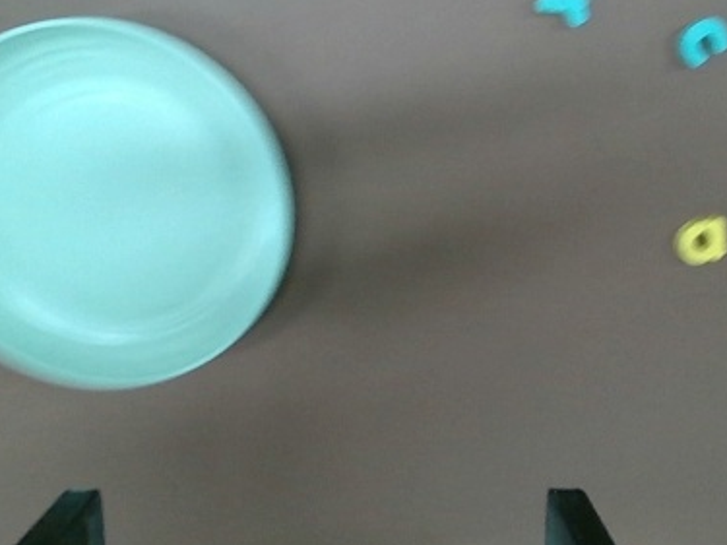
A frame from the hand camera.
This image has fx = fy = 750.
Q: As the gripper's camera sees it, which way, up or down, to aim at the smooth mint-green plate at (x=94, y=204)?
A) up B) down
A: A
Q: Does the TCP fall short of the smooth mint-green plate after 10 cm along its heading?
A) Yes B) No
A: A
Q: left or right to line up w/ the smooth mint-green plate?
A) right B) left
A: B
